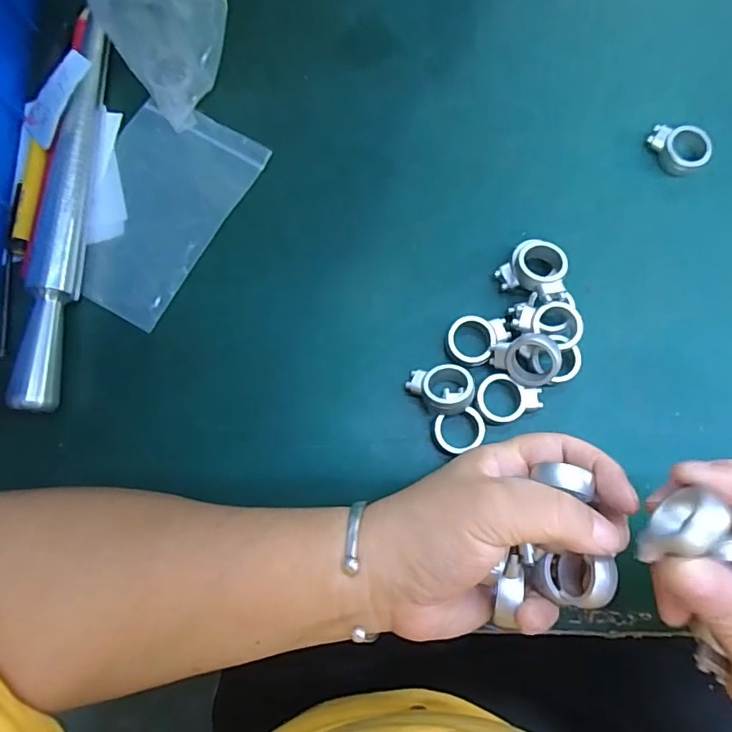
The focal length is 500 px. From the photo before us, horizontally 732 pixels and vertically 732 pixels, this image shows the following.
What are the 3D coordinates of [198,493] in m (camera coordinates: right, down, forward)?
(-0.088, 0.067, 0.265)

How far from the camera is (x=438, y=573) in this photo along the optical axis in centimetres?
18.6

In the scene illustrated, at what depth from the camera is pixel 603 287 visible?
0.28 m

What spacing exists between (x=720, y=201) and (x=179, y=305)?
0.31 metres

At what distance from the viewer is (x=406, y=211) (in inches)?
11.30

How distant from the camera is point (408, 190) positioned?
29.0 cm

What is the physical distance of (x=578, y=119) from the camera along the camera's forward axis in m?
0.30

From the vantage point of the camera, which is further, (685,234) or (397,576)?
(685,234)

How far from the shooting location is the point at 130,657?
0.19 meters

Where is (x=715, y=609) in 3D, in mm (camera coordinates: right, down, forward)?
(121, 85, 168)

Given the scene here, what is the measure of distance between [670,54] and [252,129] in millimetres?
255

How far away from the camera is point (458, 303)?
0.28m

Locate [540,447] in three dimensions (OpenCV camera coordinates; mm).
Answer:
(79, 37, 224)

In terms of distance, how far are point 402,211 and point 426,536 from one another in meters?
0.18

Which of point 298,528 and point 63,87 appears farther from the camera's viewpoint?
point 63,87

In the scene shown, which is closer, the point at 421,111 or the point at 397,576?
the point at 397,576

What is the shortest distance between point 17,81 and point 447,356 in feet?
0.92

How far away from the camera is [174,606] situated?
0.623 ft

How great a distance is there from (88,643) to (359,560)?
10.2cm

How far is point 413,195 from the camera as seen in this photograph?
0.949 ft

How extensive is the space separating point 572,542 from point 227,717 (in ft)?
1.15
